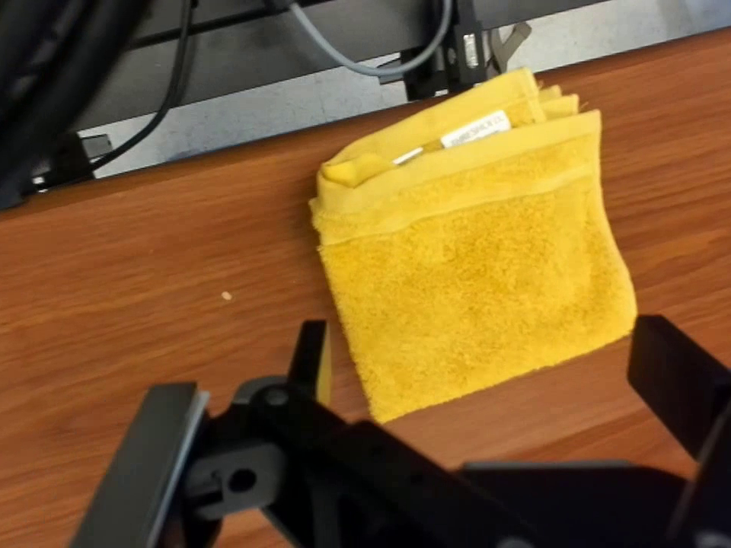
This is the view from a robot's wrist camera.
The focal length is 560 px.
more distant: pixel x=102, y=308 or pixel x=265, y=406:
pixel x=102, y=308
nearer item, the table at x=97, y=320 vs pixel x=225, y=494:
pixel x=225, y=494
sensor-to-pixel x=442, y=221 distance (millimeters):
330
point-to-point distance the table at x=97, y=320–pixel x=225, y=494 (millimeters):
246
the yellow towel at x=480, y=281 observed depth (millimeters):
343
